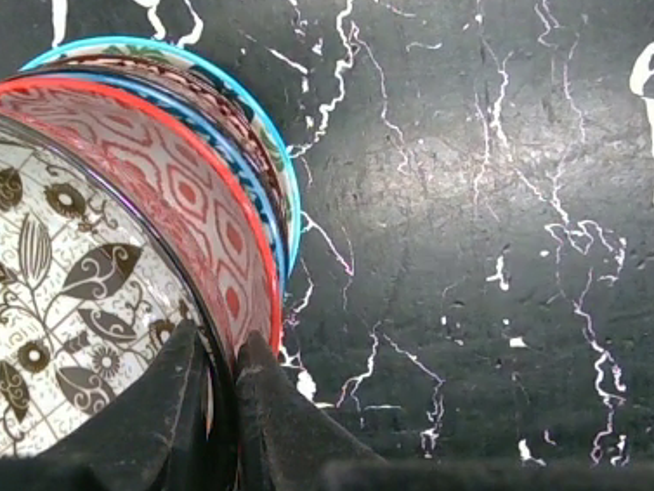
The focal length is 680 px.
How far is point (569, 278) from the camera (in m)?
0.289
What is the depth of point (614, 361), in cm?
30.0
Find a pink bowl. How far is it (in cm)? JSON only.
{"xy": [153, 160], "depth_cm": 14.4}
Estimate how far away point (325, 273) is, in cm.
30.2
